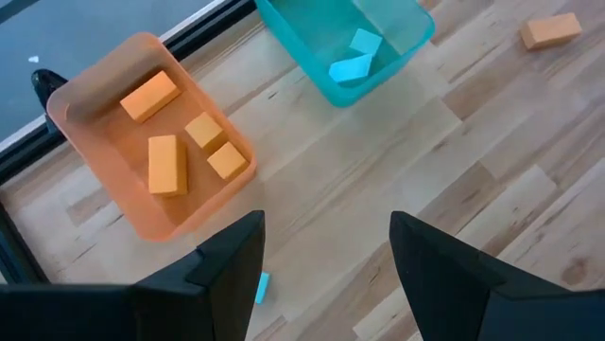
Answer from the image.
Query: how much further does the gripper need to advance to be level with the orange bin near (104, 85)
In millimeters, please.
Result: About 242 mm.
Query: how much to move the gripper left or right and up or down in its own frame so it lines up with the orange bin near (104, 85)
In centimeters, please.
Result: Left 22.7 cm, up 3.2 cm.
